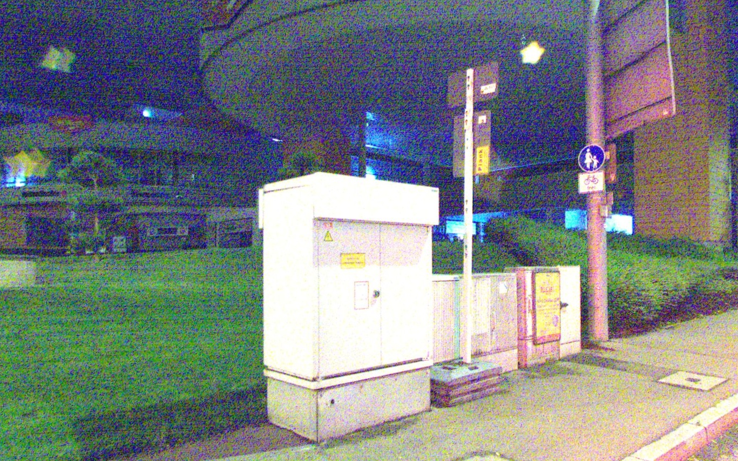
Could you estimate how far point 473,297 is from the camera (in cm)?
574

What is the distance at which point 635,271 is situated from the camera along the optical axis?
9648mm

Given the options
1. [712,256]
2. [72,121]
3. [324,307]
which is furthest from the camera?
[72,121]

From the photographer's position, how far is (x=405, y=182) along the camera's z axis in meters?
4.44

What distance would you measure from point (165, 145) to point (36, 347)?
4773 cm

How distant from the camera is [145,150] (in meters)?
56.3

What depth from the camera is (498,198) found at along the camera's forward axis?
1927 inches

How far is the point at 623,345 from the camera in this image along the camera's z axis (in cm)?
771

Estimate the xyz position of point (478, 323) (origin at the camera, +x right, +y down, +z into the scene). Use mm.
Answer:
(1195, 970, 5783)

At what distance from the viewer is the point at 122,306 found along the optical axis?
6.68 meters

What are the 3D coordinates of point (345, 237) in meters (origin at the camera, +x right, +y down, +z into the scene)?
(-0.18, 0.05, 4.09)

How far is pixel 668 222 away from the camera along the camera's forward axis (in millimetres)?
24966

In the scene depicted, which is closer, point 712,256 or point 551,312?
point 551,312

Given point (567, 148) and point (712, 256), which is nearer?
point (712, 256)

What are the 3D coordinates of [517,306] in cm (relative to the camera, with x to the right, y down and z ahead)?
(176, 87, 629)

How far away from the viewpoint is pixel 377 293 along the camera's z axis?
14.0ft

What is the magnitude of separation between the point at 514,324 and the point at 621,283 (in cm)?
384

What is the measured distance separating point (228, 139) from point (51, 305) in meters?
48.0

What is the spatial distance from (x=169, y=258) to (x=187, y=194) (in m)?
39.9

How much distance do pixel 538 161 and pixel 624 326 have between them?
1997 inches

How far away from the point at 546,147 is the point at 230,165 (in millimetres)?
30208

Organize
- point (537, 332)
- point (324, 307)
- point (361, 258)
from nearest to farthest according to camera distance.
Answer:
point (324, 307) → point (361, 258) → point (537, 332)

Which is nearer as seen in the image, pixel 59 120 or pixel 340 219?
pixel 340 219
